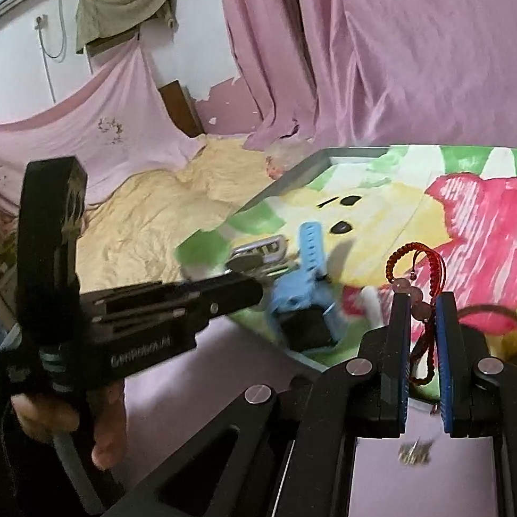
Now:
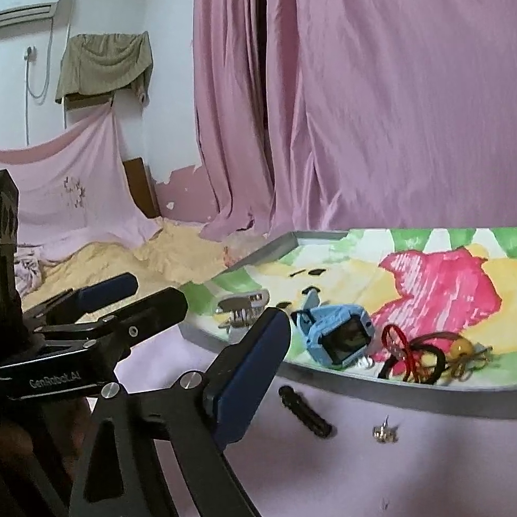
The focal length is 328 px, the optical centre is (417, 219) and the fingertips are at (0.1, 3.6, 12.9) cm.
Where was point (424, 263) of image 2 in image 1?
[481, 191]
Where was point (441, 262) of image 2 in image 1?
[502, 192]
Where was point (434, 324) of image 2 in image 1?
[492, 285]
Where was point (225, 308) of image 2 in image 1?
[234, 269]
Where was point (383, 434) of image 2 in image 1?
[411, 456]
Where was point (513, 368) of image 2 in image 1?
out of view
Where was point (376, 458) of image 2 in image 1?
[399, 486]
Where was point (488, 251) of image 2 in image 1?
out of view
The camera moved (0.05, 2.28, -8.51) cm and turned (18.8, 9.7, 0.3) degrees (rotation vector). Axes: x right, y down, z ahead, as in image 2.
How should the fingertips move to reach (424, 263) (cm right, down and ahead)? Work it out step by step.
Same point in image 1: (481, 191)
Lens distortion: small
Corrected for the turn = (481, 191) rotated by (-18.8, -9.7, -0.3) degrees = (425, 300)
Shift in y = 300 − 263 = 37 px
Pixels from centre = 300 − 219 = 81 px
Depth = (focal length × move down − pixels from centre × move ahead) ÷ shift = (328 × 2.28 − 81 × (-8.51)) ÷ 37 = (747.84 − (-689.31)) ÷ 37 = 1437.15 ÷ 37 = 38.8 cm
Right of the camera = (x − centre x) × depth ÷ focal length = (424 − 417) × 38.8 ÷ 328 = 0.8 cm
Down from the camera = (y − centre y) × depth ÷ focal length = (263 − 219) × 38.8 ÷ 328 = 5.2 cm
Offset = (right, down, depth) − fingertips = (0.8, 5.2, 38.8) − (0.1, 3.6, 12.9) = (0.7, 1.6, 25.9) cm
Would closing now pinch that exact spot? no
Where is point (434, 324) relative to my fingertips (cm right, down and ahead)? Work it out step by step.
Same point in image 1: (492, 285)
Lens distortion: small
Corrected for the turn = (492, 285) rotated by (-18.8, -9.7, -0.3) degrees = (441, 406)
Shift in y = 406 − 324 = 82 px
Pixels from centre = 406 − 219 = 187 px
Depth = (focal length × move down − pixels from centre × move ahead) ÷ shift = (328 × 2.28 − 187 × (-8.51)) ÷ 82 = (747.84 − (-1591.37)) ÷ 82 = 2339.21 ÷ 82 = 28.5 cm
Right of the camera ≈ 1.6 cm
Down from the camera ≈ 9.4 cm
Offset = (right, down, depth) − fingertips = (1.6, 9.4, 28.5) − (0.1, 3.6, 12.9) = (1.5, 5.8, 15.6) cm
Would closing now pinch that exact spot? no
